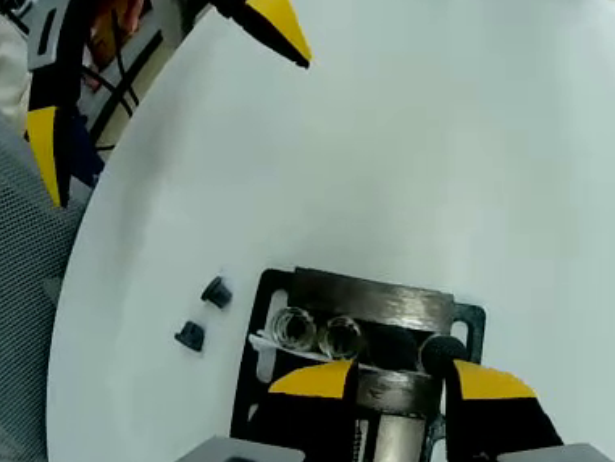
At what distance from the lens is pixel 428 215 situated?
21.1 cm

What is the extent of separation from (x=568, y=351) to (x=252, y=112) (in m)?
0.29

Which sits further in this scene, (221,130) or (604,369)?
(221,130)

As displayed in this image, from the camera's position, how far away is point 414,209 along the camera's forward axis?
214 mm

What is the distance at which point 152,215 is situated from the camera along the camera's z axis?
0.24 m

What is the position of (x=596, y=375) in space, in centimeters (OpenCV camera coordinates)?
(18.0, 10.4, 15.1)

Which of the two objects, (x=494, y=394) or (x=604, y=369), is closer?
(x=494, y=394)

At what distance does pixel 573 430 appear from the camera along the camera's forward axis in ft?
0.47

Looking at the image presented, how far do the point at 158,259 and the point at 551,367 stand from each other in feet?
0.89

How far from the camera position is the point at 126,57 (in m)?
1.32

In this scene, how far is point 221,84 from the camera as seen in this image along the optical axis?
28.1cm

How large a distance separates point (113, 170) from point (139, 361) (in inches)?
6.24

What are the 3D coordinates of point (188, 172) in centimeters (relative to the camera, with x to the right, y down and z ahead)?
(-9.4, -4.3, 25.1)

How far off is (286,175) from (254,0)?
0.12 m

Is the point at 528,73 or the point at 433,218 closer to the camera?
the point at 433,218

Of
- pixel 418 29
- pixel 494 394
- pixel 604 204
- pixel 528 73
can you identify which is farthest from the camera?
pixel 418 29

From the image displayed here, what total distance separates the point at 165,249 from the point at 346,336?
0.488ft

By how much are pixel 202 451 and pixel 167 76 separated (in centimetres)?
32.9

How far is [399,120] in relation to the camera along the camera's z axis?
9.44 inches

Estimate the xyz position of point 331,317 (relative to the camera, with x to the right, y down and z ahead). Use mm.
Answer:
(10, 40, 154)

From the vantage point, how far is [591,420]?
0.14 meters

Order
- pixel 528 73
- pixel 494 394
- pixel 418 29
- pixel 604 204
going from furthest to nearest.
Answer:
pixel 418 29
pixel 528 73
pixel 604 204
pixel 494 394

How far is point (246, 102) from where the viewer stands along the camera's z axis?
267 mm
